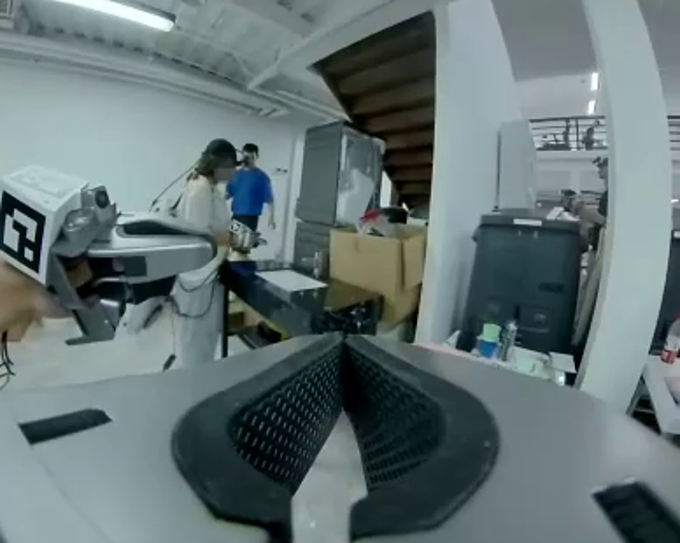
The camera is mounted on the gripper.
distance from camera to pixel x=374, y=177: 213.4 cm.
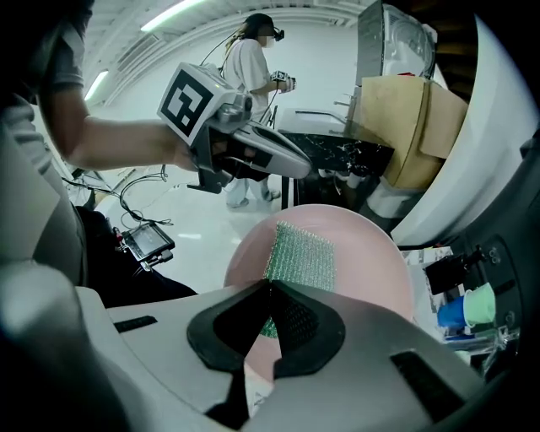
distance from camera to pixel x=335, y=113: 81.0 cm.
